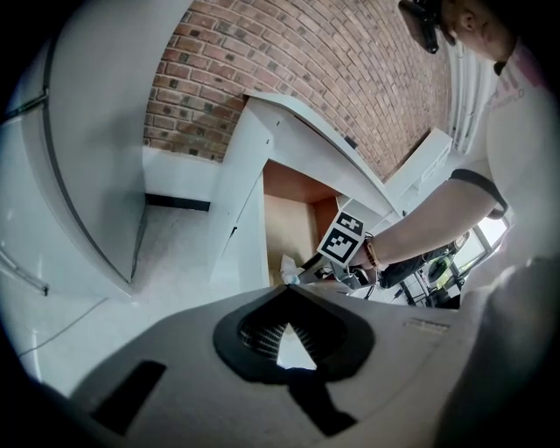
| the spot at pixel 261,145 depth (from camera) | 21.6 centimetres |
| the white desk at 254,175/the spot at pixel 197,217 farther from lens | the spot at pixel 197,217 |
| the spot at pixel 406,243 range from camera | 18.8 centimetres |
